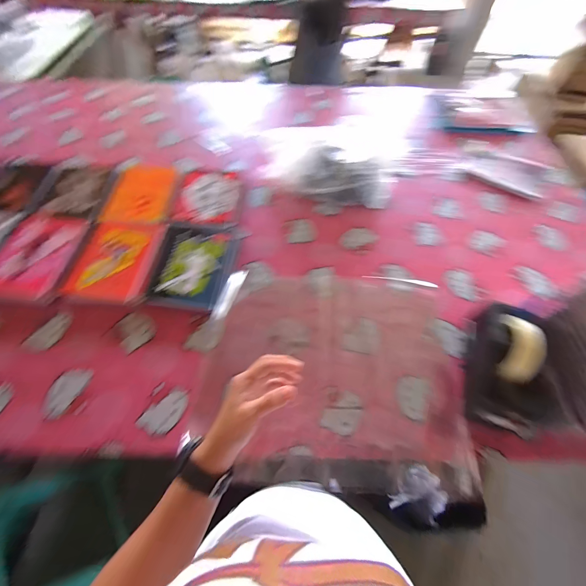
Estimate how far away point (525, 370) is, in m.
0.429
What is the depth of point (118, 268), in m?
0.602
